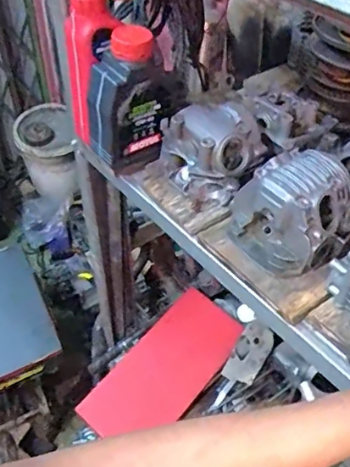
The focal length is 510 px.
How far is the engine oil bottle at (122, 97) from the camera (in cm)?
70.9
